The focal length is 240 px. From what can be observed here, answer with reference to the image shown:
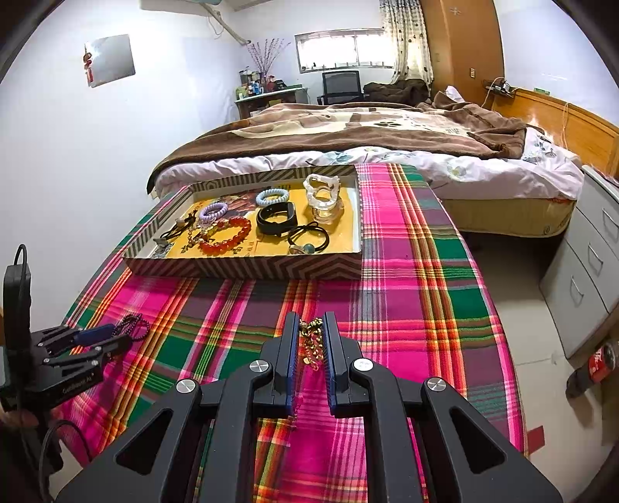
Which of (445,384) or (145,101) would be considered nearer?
(445,384)

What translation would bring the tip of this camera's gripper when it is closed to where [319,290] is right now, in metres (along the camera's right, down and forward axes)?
(0.010, -0.007, 0.096)

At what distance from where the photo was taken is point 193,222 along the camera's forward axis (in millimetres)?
364

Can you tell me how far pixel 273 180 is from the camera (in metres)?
0.407

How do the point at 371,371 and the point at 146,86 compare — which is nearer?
the point at 371,371

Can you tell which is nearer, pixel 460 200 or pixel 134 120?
pixel 460 200

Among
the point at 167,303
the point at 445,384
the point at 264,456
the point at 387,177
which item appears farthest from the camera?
the point at 387,177

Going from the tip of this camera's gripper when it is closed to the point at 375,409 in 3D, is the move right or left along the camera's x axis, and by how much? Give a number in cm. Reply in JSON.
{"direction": "right", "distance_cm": 1.8}

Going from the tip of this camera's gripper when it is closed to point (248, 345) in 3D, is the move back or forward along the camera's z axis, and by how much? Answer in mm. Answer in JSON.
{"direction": "forward", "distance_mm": 60}

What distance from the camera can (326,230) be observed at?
11.55 inches

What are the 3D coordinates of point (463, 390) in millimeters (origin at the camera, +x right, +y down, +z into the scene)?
(114, 96, 127)

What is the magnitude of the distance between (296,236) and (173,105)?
1.979 metres

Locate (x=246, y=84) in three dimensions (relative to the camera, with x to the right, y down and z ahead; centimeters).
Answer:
(-74.4, -211.1, 223.6)

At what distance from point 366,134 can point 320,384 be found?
3.063ft

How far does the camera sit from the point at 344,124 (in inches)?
40.24

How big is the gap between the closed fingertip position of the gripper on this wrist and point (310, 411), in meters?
0.069

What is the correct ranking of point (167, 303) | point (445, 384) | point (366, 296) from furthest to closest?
point (167, 303) > point (366, 296) > point (445, 384)

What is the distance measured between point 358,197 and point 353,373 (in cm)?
30.5

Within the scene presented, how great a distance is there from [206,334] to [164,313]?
0.070m

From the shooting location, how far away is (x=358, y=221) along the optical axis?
11.55 inches

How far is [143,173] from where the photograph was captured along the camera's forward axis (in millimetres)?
1300

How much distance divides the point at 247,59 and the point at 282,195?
3.037 meters

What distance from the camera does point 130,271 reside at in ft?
0.985

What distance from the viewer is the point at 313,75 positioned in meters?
2.213

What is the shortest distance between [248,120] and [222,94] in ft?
4.775

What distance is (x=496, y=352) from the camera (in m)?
0.140

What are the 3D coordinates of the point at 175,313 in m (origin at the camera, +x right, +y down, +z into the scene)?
(-0.143, 0.059, 0.224)
